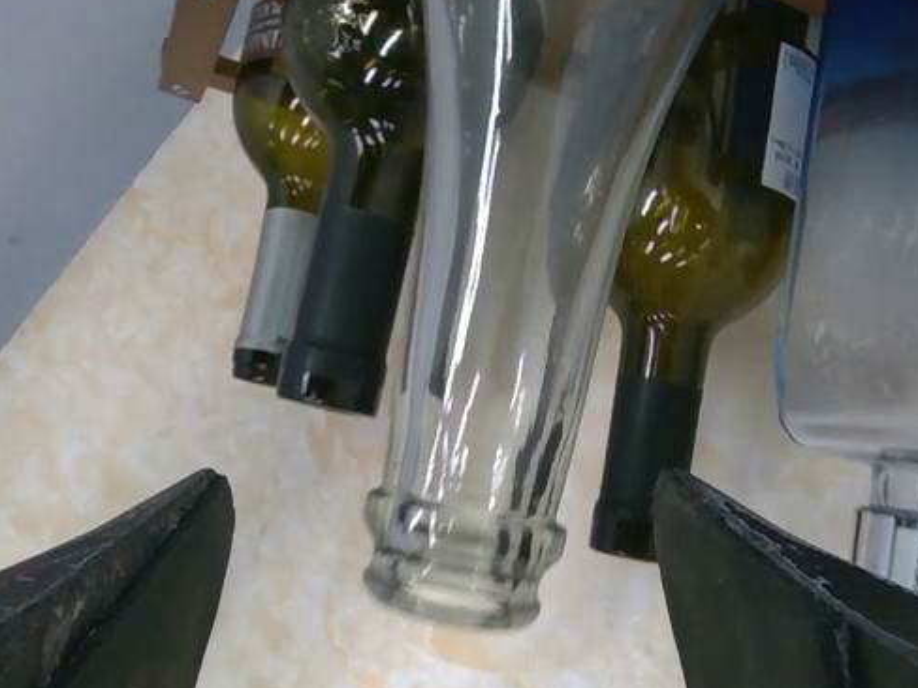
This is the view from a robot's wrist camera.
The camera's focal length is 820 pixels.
**Should the gripper move right or left so that it ends up closer to the wine bottle seen at (354, 47)?**
Left

**Determine whether a 9.7 centimeters forward translation of the gripper moves the fingertips beyond the point level with the wine bottle seen at (354, 47). True or false?**
False

